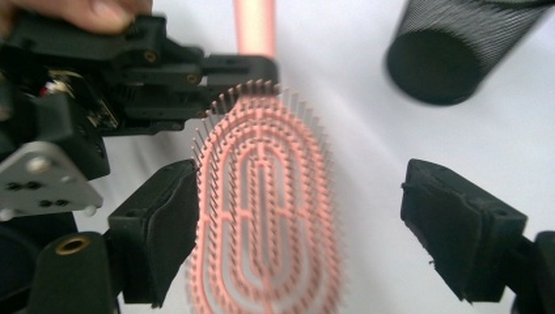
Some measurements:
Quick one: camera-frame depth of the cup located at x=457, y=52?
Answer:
Around 0.192 m.
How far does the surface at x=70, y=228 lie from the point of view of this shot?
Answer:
I'd estimate 0.209 m.
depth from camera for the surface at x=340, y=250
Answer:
Roughly 0.197 m.
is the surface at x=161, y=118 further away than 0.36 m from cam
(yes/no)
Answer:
No
